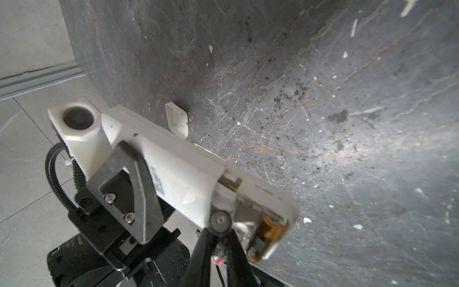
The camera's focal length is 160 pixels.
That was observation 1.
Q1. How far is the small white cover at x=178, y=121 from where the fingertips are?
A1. 20.7 cm

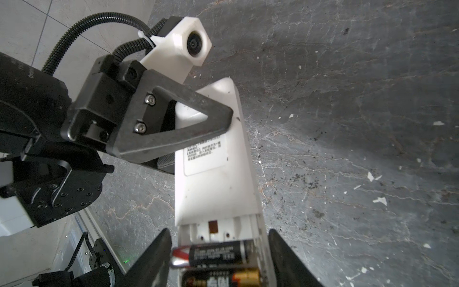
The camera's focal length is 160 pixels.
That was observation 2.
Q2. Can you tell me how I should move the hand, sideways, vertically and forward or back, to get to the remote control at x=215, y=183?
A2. Left by 0.1 cm, up by 2.6 cm and forward by 1.2 cm

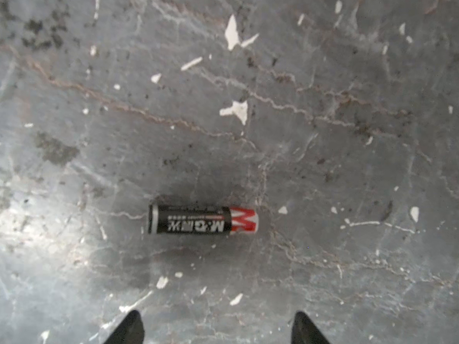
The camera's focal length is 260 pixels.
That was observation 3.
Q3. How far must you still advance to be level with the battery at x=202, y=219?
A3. 2.3 cm

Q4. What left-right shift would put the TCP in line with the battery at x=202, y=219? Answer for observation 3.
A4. Left by 0.5 cm

